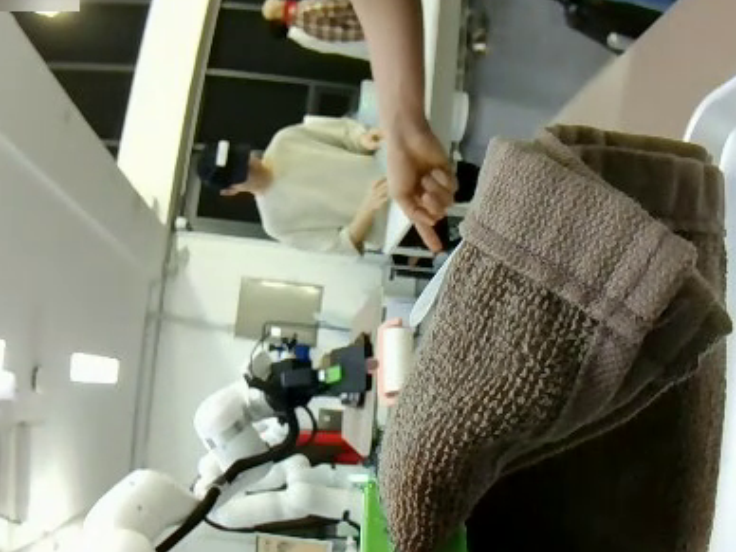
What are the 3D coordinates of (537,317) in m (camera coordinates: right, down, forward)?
(0.027, 0.006, 0.107)

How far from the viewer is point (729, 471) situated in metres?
0.374

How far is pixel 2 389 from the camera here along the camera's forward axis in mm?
2983

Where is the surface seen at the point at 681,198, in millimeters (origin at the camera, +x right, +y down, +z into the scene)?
(59, -15, 122)

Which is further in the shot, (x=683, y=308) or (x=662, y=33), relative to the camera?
(x=662, y=33)

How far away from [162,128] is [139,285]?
134.5 cm

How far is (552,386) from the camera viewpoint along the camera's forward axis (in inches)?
4.18

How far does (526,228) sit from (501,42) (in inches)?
167.83

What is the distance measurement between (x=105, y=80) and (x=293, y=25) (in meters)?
1.862

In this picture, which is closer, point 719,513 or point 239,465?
point 719,513

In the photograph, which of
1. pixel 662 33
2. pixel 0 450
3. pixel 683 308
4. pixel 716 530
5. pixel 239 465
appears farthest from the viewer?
pixel 0 450

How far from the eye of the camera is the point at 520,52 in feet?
12.197

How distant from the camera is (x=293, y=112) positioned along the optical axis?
5.912m

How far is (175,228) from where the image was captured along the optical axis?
228.07 inches

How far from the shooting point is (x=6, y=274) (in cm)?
298.7

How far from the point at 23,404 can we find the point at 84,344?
91.1cm

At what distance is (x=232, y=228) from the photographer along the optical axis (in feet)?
19.241
